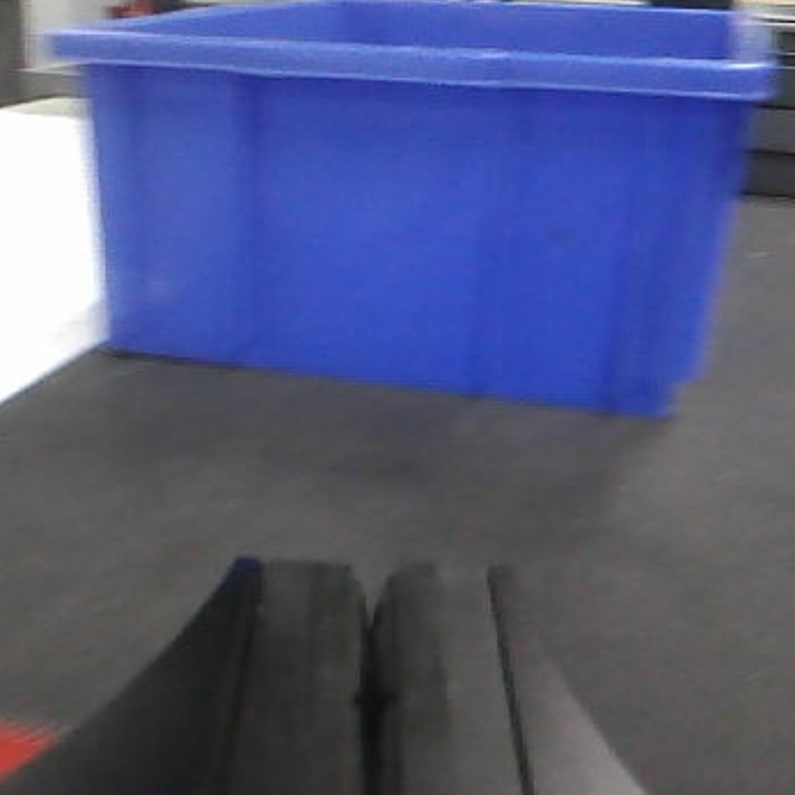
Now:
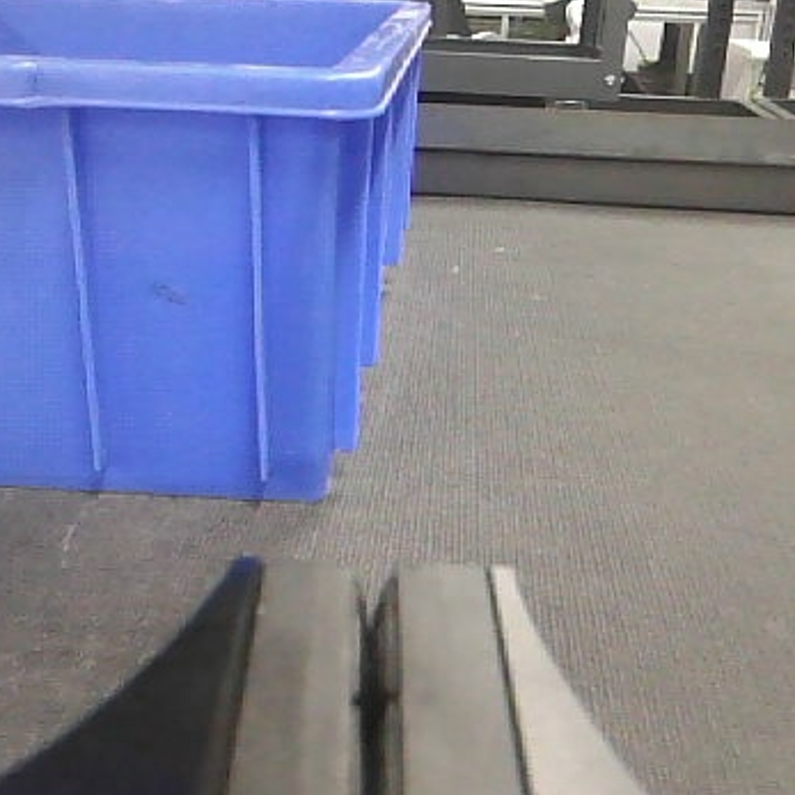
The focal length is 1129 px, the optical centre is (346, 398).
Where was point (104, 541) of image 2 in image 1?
[495, 430]
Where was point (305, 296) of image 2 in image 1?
[678, 247]
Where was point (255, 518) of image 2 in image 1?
[612, 425]
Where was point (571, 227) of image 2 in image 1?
out of view
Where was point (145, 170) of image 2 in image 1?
[563, 140]
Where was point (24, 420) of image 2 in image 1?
[433, 334]
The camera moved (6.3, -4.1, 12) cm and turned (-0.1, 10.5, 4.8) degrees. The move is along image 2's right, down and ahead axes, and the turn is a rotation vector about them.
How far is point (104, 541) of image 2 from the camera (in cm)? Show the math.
In image 1: (495, 430)
Lens distortion: small
Corrected for the turn = (495, 430) rotated by (0.1, -10.5, -4.8) degrees = (289, 424)
Disparity in x = 289 − 104 = 185 px
Pixels from centre = 289 − 346 = -57 px
Depth = (focal length × move right − pixels from centre × move ahead) / disparity = (1129 × 6.3 − (-57) × 12) / 185 = (7112.7 − (-684)) / 185 = 7796.7 / 185 = 42.1 cm
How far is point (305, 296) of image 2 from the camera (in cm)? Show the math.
In image 1: (678, 247)
Lens distortion: small
Corrected for the turn = (678, 247) rotated by (0.1, -10.5, -4.8) degrees = (449, 232)
Disparity in x = 449 − 305 = 144 px
Pixels from centre = 449 − 346 = 103 px
Depth = (focal length × move right − pixels from centre × move ahead) / disparity = (1129 × 6.3 − 103 × 12) / 144 = (7112.7 − 1236) / 144 = 5876.7 / 144 = 40.8 cm
